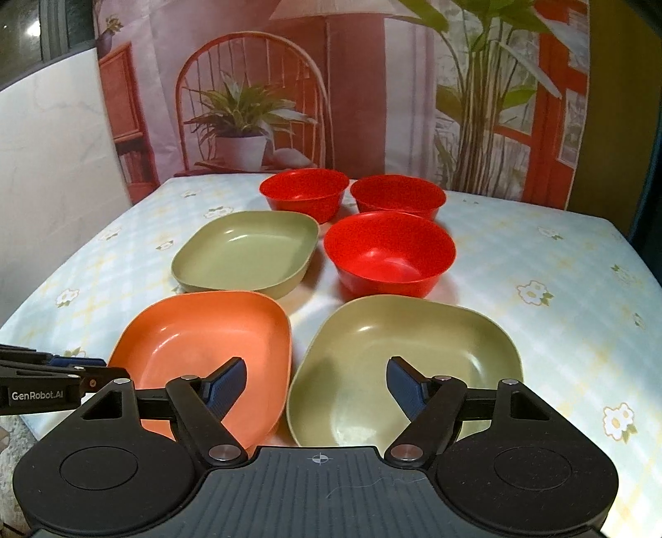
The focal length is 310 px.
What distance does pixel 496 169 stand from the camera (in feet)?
1.555

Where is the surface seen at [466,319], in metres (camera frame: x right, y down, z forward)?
(0.113, 0.023, 0.215)

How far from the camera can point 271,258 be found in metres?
0.332

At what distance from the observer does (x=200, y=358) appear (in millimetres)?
233

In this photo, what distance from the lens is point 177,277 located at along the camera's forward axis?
273 millimetres

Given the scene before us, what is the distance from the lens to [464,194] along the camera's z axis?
0.462 meters

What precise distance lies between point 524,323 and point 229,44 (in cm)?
70.7

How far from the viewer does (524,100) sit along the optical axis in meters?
0.371

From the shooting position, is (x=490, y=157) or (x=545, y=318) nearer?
(x=545, y=318)

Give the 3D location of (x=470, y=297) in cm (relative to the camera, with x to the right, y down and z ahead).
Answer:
(14.5, 0.8, 27.1)

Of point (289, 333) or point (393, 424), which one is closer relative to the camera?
point (393, 424)

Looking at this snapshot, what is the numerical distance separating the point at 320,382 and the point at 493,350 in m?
0.128

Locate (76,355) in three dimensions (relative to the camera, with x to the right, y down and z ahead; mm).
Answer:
(-246, 67, 239)

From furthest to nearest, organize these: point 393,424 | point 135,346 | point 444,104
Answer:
point 444,104 → point 135,346 → point 393,424

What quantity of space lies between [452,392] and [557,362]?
7.96 inches

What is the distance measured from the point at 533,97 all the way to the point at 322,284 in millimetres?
499

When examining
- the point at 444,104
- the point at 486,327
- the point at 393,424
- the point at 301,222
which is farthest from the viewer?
the point at 444,104

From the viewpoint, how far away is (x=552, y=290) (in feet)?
0.867

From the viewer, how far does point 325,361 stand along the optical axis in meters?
0.209

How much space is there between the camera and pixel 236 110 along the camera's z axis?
1.924ft

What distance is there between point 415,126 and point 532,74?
0.841 feet

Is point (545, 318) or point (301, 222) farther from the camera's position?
point (301, 222)
